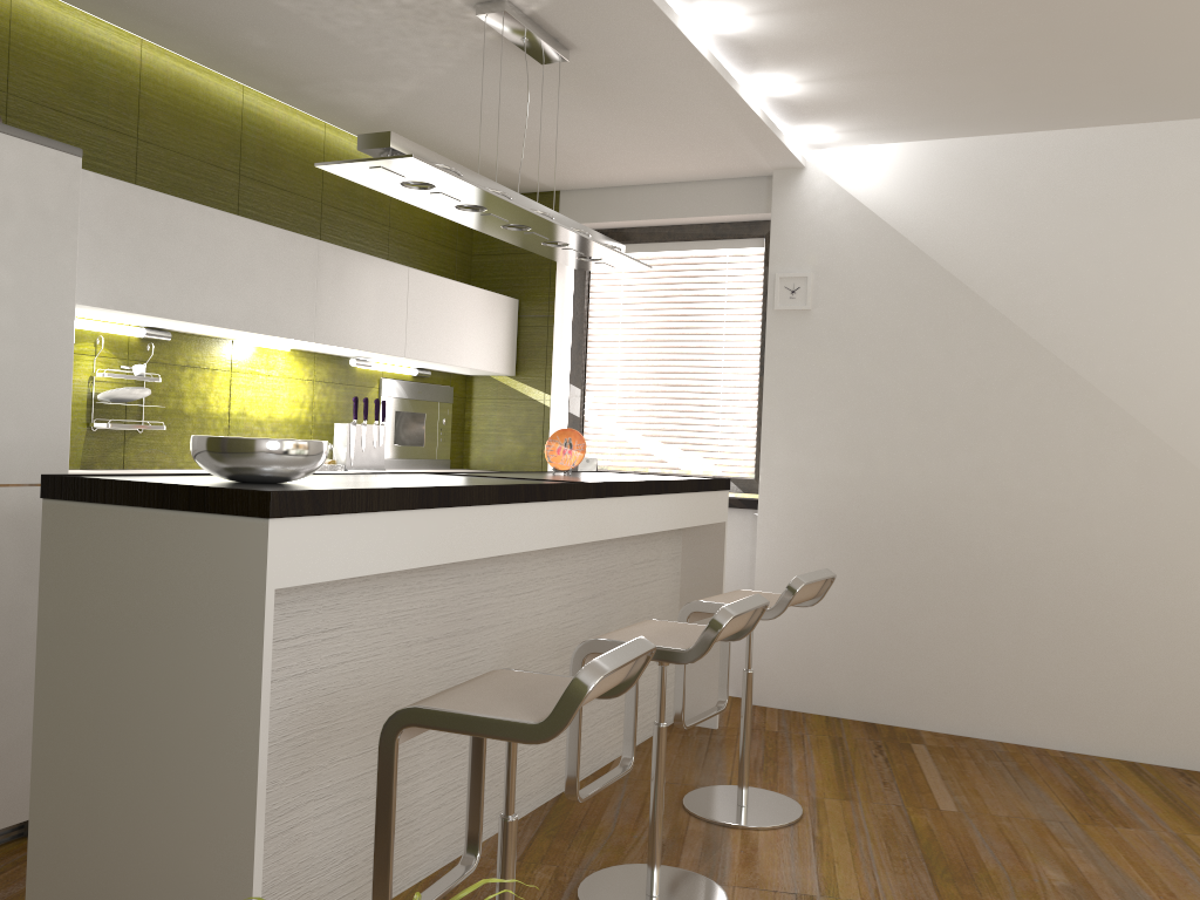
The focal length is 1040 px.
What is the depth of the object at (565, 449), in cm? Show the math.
Opposite edges: (565, 428), (565, 471)
Real size ≈ 17.8 cm
Size in the image = 471 - 428 = 43 px
Depth = focal length × real size / size in the image = 1040 × 17.8 / 43 = 430.5 cm
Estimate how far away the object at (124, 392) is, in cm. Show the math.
Opposite edges: (99, 394), (150, 394)
Real size ≈ 18.9 cm
Size in the image = 150 - 99 = 51 px
Depth = focal length × real size / size in the image = 1040 × 18.9 / 51 = 385.4 cm
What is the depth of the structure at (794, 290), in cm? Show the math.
Opposite edges: (775, 290), (813, 290)
Real size ≈ 18.6 cm
Size in the image = 813 - 775 = 38 px
Depth = focal length × real size / size in the image = 1040 × 18.6 / 38 = 509.1 cm
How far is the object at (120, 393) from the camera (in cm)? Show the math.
Opposite edges: (97, 396), (151, 393)
Real size ≈ 19.5 cm
Size in the image = √((151 - 97)² + (396 - 393)²) = 54 px
Depth = focal length × real size / size in the image = 1040 × 19.5 / 54 = 375.6 cm
